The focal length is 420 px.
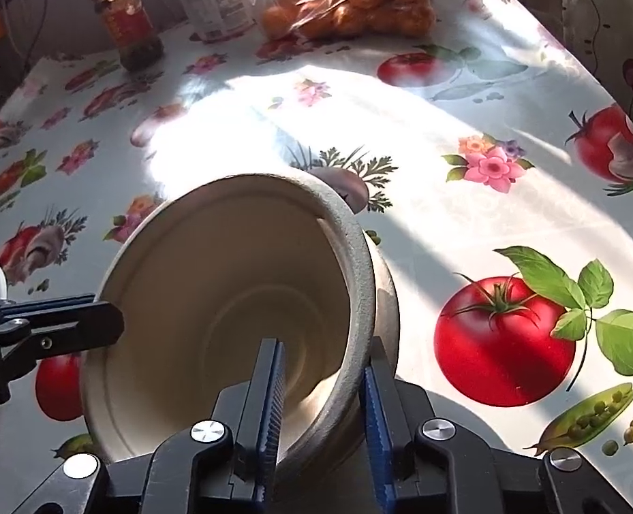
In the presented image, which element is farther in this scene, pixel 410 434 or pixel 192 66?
pixel 192 66

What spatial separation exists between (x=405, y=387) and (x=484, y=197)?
167 millimetres

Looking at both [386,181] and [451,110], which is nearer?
[386,181]

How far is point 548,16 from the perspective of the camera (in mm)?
546

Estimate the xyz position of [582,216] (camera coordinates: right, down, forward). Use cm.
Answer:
(15.3, -2.2, 20.4)

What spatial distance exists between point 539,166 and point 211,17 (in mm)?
436

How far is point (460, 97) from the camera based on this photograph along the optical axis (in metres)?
0.296

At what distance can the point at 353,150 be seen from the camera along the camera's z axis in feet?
0.925

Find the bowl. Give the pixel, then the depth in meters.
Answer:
(214, 291), 0.186 meters

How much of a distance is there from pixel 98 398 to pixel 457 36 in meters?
0.419

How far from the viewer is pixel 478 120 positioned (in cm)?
27.3

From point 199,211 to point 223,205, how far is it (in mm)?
12

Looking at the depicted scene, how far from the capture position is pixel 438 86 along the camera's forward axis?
309 millimetres

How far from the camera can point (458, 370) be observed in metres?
0.175

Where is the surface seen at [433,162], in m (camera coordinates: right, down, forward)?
(0.075, -0.060, 0.257)

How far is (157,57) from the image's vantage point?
50.6cm

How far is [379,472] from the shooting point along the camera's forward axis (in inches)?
3.00

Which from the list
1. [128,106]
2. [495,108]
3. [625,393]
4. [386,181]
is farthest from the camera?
[128,106]
